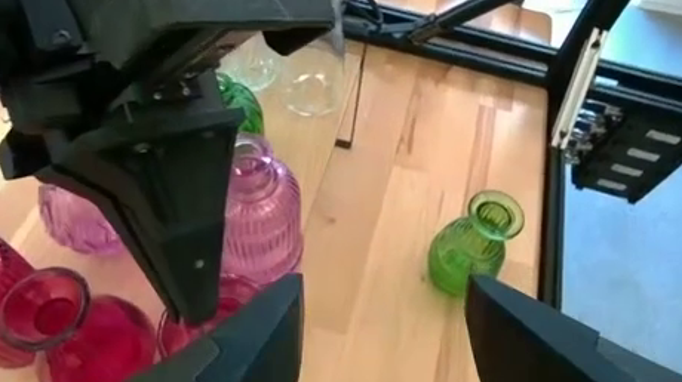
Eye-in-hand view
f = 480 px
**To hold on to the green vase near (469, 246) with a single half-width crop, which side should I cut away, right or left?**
left

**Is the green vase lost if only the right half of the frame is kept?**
no

